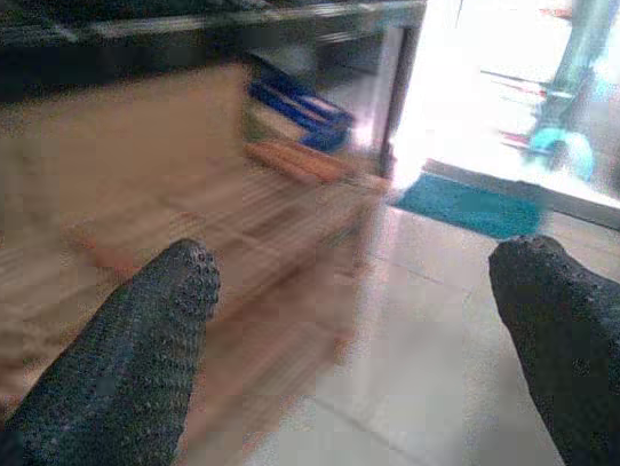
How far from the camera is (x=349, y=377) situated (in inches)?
38.74

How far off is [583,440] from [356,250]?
0.794 m

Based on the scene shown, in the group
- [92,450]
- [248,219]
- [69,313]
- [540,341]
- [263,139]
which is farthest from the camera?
[263,139]

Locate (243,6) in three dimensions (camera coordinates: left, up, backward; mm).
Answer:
(117, 396, -803)

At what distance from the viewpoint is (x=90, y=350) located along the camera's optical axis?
0.065 m

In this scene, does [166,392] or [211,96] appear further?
[211,96]

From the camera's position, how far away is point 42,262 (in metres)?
0.525

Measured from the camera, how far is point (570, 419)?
0.235ft

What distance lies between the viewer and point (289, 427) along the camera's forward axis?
881 mm

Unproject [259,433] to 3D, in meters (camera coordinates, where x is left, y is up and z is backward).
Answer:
(0.094, -0.369, -0.852)

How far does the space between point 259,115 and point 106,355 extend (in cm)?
94.1

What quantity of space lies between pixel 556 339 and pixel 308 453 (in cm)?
86.1

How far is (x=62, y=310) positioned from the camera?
0.473m

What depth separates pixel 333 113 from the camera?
1028 millimetres

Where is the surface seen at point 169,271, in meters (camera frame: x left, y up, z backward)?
(0.026, -0.007, -0.085)

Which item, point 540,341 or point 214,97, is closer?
point 540,341

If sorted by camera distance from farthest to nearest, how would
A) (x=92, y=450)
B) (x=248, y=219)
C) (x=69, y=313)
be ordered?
1. (x=248, y=219)
2. (x=69, y=313)
3. (x=92, y=450)

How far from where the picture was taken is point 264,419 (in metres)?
0.860

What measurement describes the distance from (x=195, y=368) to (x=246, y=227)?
0.545m

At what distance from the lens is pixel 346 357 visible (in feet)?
3.300

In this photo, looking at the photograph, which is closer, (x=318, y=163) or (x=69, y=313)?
(x=69, y=313)

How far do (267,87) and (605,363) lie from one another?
40.71 inches

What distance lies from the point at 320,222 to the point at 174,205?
209 millimetres
